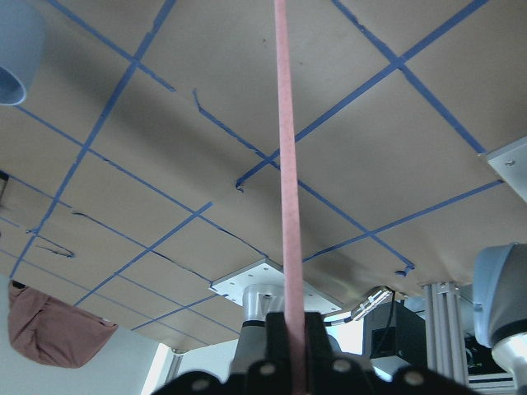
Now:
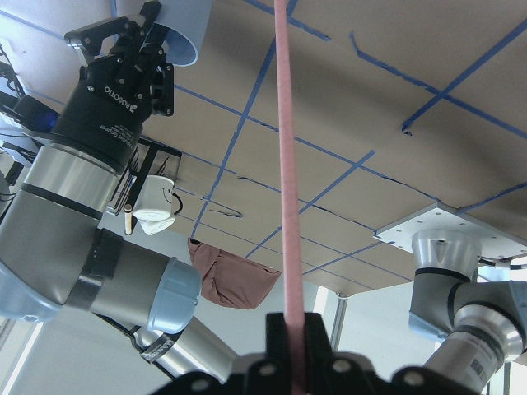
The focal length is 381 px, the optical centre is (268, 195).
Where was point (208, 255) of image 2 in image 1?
[33, 302]
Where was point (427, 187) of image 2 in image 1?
[257, 242]
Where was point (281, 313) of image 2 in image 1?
on the gripper
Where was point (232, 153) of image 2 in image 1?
[69, 185]
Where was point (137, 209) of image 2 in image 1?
out of view
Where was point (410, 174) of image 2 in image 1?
[243, 228]
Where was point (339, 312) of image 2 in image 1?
[172, 370]
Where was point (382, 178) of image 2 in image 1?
[219, 229]
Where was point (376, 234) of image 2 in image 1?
[212, 286]
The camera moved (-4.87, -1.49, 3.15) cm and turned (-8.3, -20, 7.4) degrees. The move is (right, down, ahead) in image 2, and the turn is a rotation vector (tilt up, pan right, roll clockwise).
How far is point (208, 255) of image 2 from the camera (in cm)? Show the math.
Same point in image 1: (33, 302)
Lens distortion: small
Corrected for the turn = (33, 302) rotated by (8.3, 20, -7.4) degrees = (203, 251)
Shift in x = 203 − 208 = -5 px, too small to triangulate
Depth by eye ≈ 253.2 cm
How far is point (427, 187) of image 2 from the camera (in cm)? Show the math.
Same point in image 1: (257, 242)
Lens distortion: small
Corrected for the turn = (257, 242) rotated by (8.3, 20, -7.4) degrees = (397, 179)
Shift in x = 397 − 427 = -30 px
Pixels from centre = 397 − 268 = 129 px
Depth = (focal length × move right − pixels from centre × move ahead) / shift = (381 × (-4.87) − 129 × 3.15) / (-30) = (-1855.47 − 406.35) / (-30) = -2261.82 / (-30) = 75.4 cm
